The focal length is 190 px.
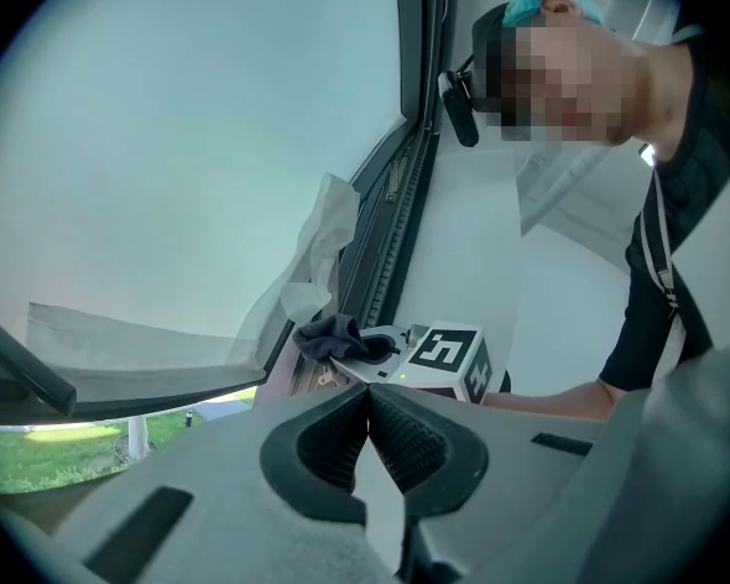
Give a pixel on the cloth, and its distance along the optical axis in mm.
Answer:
(337,340), 229 mm

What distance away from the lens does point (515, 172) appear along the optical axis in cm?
41.7

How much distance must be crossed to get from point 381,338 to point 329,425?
0.628 feet

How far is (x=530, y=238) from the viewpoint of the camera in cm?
108.5

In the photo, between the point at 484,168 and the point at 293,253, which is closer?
the point at 293,253

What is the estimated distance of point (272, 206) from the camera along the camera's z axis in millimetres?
231

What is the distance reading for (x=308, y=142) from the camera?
0.232 m

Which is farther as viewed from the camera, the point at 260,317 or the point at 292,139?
the point at 260,317

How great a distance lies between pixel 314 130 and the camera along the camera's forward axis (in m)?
0.228

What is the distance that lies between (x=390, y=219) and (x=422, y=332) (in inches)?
9.85

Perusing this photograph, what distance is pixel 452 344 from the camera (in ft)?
0.509

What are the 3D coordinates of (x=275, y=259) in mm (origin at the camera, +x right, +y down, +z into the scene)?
(-142, -52, 276)

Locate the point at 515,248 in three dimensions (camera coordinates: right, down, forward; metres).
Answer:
(0.352, -0.103, 0.363)

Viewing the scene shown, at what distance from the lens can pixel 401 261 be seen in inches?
14.72

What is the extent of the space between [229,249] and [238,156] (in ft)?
0.356

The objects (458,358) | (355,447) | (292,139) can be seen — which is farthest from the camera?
(292,139)

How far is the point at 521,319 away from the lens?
1020 mm

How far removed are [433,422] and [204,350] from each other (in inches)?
11.63
